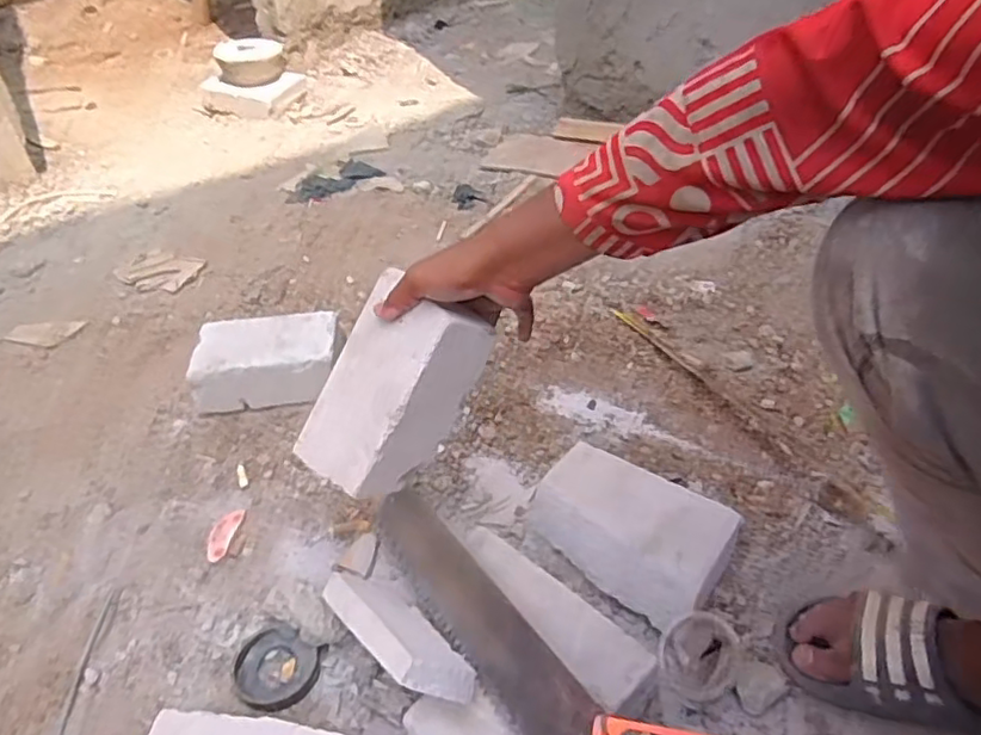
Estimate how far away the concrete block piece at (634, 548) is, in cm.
77.5
